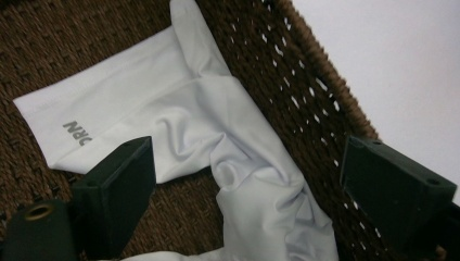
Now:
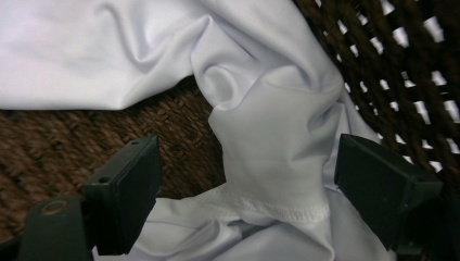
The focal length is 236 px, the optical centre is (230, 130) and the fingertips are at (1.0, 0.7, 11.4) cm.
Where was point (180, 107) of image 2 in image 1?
[198, 185]
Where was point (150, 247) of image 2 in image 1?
out of view
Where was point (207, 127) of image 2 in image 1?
[214, 202]
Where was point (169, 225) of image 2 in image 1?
out of view
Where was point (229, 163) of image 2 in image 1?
[227, 230]
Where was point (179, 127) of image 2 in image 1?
[195, 200]
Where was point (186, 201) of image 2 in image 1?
[192, 258]
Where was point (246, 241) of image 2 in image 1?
out of view
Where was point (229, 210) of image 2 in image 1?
out of view
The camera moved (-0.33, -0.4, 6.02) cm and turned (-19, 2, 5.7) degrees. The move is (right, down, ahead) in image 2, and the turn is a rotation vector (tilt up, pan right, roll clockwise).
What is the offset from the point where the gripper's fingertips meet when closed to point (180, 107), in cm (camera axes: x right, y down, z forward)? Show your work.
Match in image 1: (198, 185)
Lens distortion: small
Corrected for the turn = (198, 185) rotated by (19, -2, -5.7) degrees = (192, 109)
Shift in x = 192 − 180 = 12 px
Pixels from centre = 192 − 230 = -38 px
Depth = (focal length × move right − pixels from centre × move ahead) / shift = (236 × (-0.33) − (-38) × 6.02) / 12 = (-77.88 − (-228.76)) / 12 = 150.88 / 12 = 12.6 cm
Right of the camera = (x − centre x) × depth / focal length = (180 − 230) × 12.6 / 236 = -2.7 cm
Down from the camera = (y − centre y) × depth / focal length = (107 − 130) × 12.6 / 236 = -1.2 cm
From the fingertips = (right, down, depth) − fingertips = (-2.7, -1.2, 12.6) − (1.0, 0.7, 11.4) = (-3.7, -1.9, 1.2) cm
Is that point where the fingertips would close? no
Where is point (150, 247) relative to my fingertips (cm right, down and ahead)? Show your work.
Match in image 1: out of view, so can't triangulate
Depth by eye ≈ 11.4 cm
Right of the camera = (x − centre x) × depth / focal length = (150 − 230) × 11.4 / 236 = -3.9 cm
Down from the camera = (y − centre y) × depth / focal length = (247 − 130) × 11.4 / 236 = 5.7 cm
From the fingertips = (right, down, depth) − fingertips = (-3.9, 5.7, 11.4) − (1.0, 0.7, 11.4) = (-4.9, 5.0, 0.0) cm
Is that point where the fingertips would close? no
